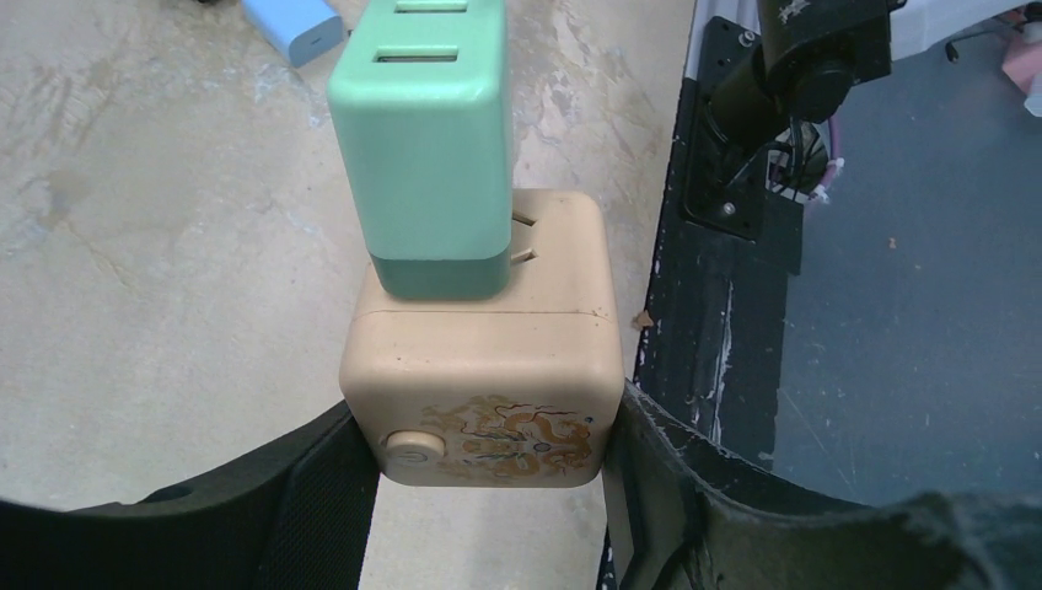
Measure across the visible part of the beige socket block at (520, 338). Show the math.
True span ≈ 5.2 cm
Edges: (349, 338), (618, 338)
Span in pixels = 618 - 349 = 269 px
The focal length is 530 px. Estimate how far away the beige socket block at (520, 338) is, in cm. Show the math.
Depth = focal length × true span / span in pixels = 530 × 5.2 / 269 = 10.2 cm
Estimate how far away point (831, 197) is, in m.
0.456
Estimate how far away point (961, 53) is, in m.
0.579
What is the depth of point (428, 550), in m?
0.296
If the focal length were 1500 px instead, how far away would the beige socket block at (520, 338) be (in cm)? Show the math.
Depth = focal length × true span / span in pixels = 1500 × 5.2 / 269 = 29.0 cm
